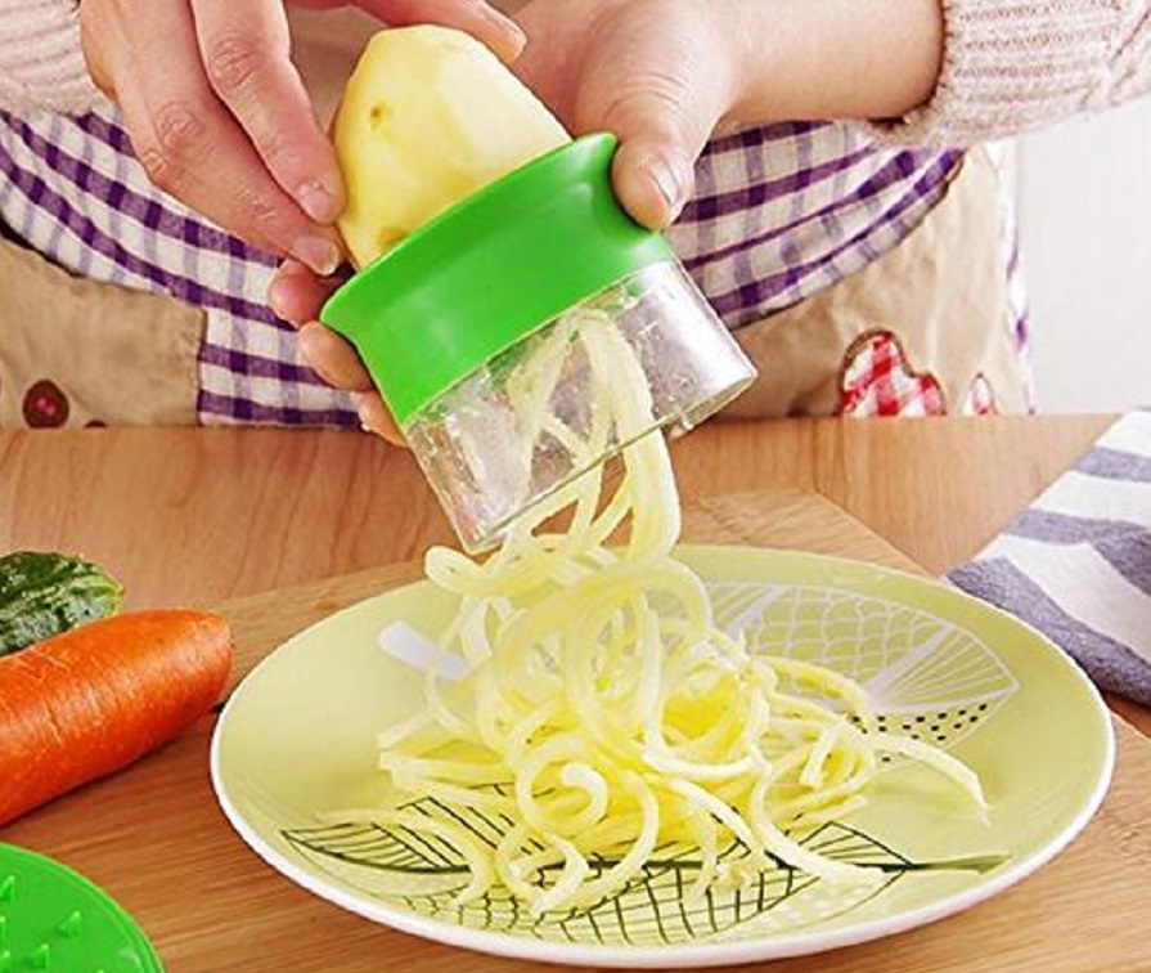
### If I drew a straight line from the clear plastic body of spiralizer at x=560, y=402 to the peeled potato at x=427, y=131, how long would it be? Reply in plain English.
Roughly 7.3 centimeters.

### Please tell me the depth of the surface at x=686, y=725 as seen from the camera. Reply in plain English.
Close to 107.0 centimeters.

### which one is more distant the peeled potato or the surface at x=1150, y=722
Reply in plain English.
I'd go with the surface at x=1150, y=722.

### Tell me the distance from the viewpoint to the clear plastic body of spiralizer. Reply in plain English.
The clear plastic body of spiralizer sits about 94.6 centimeters away.

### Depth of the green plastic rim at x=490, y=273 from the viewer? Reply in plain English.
That's 91.6 centimeters.

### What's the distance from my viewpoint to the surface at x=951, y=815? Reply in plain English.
It's 100.9 centimeters away.

